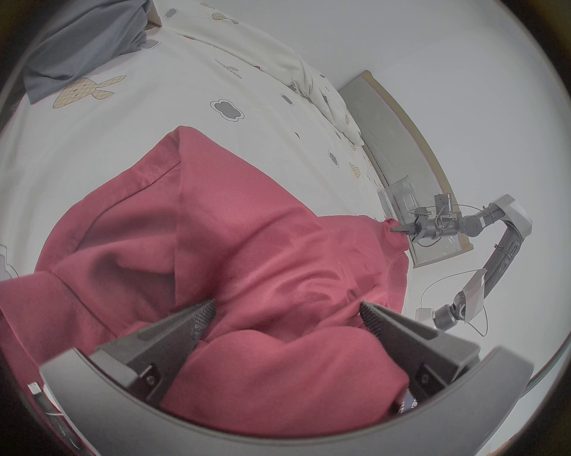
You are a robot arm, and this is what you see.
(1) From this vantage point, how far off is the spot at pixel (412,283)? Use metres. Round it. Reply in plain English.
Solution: From the viewpoint of this photo, the spot at pixel (412,283) is 0.60 meters away.
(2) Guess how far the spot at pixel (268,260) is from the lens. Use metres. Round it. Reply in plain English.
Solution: In camera coordinates, the spot at pixel (268,260) has a depth of 0.09 meters.
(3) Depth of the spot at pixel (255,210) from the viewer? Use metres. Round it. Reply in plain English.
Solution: The camera depth at the spot at pixel (255,210) is 0.09 meters.
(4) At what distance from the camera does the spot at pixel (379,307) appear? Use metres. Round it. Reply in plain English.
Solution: The camera's distance to the spot at pixel (379,307) comes out to 0.08 meters.
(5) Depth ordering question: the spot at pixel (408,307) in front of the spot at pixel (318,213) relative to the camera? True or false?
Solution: False.
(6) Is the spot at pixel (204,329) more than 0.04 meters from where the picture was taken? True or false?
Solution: True.
